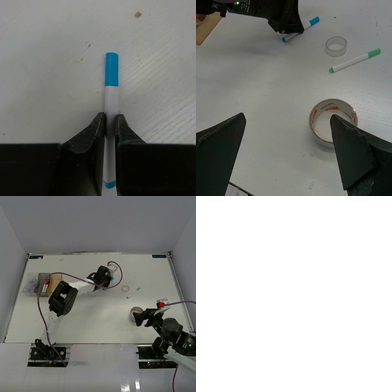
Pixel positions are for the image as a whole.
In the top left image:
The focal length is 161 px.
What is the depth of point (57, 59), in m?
0.153
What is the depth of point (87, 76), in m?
0.153
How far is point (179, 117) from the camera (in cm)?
15.3
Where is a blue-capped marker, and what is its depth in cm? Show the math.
Pixel: (111, 69)
Edges: (110, 188), (112, 52)
Span in pixels = √((112 − 110)² + (188 − 52)²) = 136 px
True span ≈ 12.5 cm
Depth = focal length × true span ÷ span in pixels = 161 × 12.5 ÷ 136 = 14.8 cm
